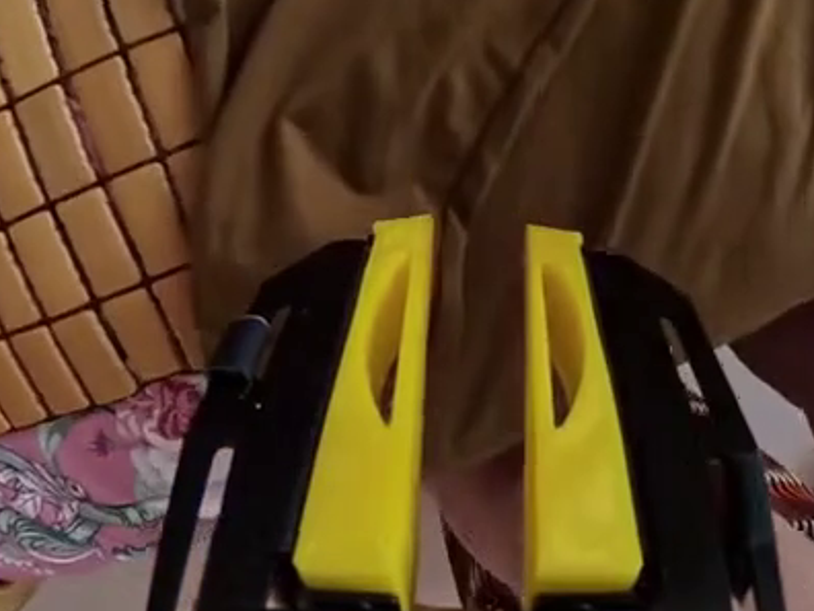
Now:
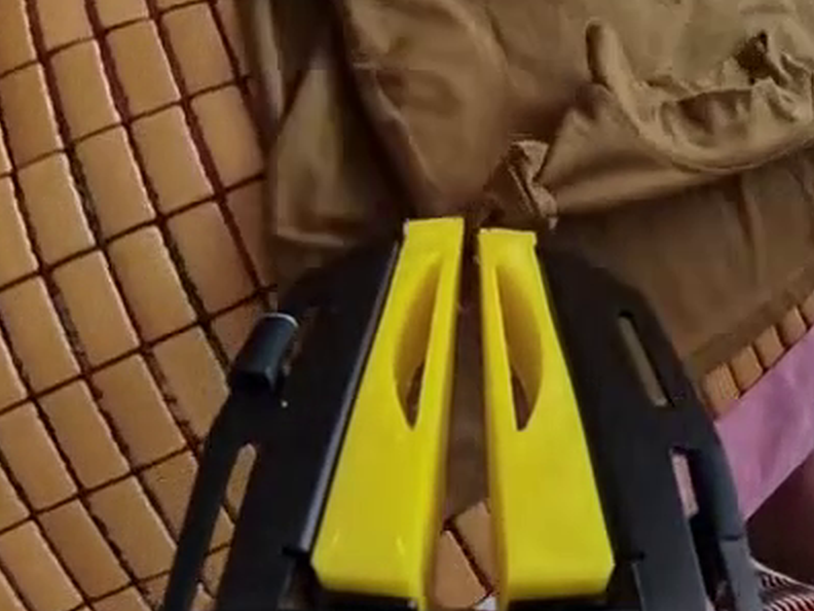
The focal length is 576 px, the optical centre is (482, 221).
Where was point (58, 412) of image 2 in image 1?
out of view
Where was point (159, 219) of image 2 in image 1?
out of view
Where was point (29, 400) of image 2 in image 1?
out of view
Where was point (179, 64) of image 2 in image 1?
out of view
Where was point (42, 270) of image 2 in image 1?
out of view
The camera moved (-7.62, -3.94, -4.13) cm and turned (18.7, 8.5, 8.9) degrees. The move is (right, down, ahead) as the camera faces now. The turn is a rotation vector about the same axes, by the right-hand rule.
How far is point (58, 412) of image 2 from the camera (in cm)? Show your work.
Same point in image 1: out of view, so can't triangulate
Estimated depth ≈ 14.5 cm
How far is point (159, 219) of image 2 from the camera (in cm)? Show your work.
Same point in image 1: out of view, so can't triangulate
Estimated depth ≈ 16.7 cm
